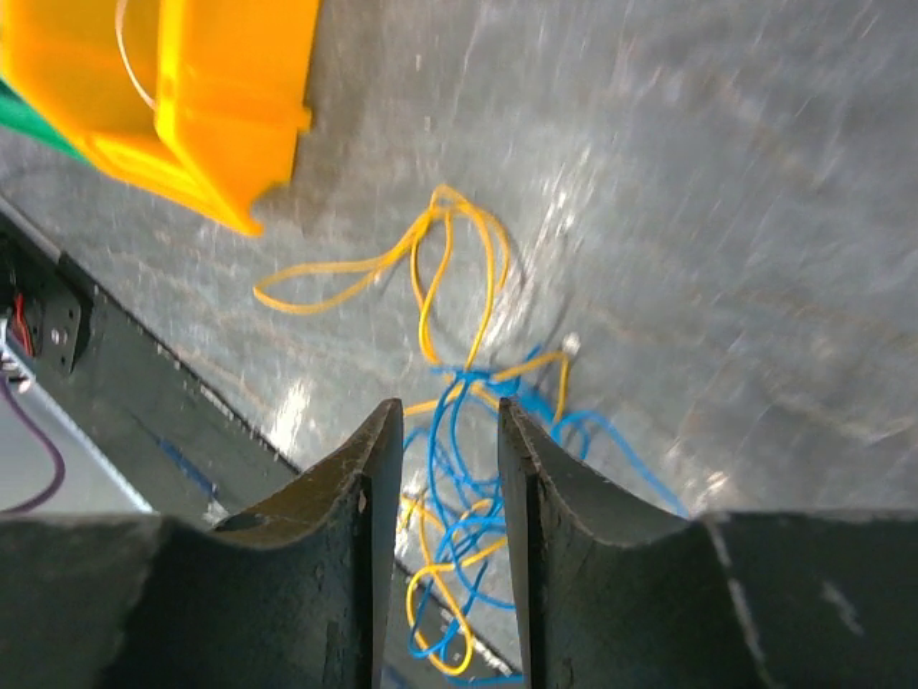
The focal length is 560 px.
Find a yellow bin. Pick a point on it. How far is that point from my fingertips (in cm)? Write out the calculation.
Where the fingertips would meet: pixel (447, 414), depth ≈ 14.9 cm
Yellow bin: pixel (211, 115), depth ≈ 22.0 cm
Forward = object depth − fingertip depth = 22.0 − 14.9 = 7.1 cm
Right of the fingertips ≈ -9.5 cm
Down from the fingertips ≈ -10.9 cm
Distance = √(forward² + right² + down²) = √(7.1² + (-9.5)² + (-10.9)²) = 16.1 cm
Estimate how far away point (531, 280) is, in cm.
23.0
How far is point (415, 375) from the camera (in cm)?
26.6
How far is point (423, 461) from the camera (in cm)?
27.1
